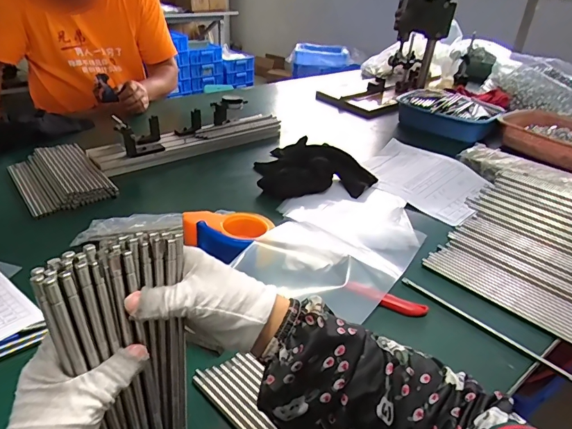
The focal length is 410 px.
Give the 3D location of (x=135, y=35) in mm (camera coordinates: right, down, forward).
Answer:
(-465, -553, 1267)

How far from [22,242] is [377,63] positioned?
1382mm

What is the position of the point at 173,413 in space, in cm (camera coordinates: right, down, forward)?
(-9.3, 16.5, 34.1)

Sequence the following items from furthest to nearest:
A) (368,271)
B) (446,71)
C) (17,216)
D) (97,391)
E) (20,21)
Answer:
(446,71) > (20,21) > (17,216) > (368,271) > (97,391)

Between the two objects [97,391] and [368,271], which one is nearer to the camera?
[97,391]

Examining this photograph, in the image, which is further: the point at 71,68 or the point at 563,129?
the point at 71,68

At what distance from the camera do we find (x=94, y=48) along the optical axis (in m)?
1.224

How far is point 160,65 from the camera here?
1.345 m

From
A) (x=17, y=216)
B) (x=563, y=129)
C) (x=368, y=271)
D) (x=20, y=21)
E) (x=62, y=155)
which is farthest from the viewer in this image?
(x=20, y=21)

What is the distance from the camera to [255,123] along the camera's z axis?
1047 millimetres

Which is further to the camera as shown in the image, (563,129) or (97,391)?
(563,129)

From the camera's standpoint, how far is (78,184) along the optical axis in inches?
30.38

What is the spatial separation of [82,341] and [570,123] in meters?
1.186

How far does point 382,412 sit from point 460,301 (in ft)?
1.116

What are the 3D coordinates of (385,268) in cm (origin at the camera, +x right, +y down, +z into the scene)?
(15.1, 8.3, 62.1)

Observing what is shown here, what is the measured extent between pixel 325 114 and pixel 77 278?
1.188m

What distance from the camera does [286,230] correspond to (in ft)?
2.215

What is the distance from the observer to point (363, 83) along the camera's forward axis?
4.548 ft

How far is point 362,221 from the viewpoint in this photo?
74.9cm

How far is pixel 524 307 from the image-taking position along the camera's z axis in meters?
0.580

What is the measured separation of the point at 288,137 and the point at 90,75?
656 mm

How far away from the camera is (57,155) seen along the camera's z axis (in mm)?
862

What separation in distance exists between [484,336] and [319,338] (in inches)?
13.61
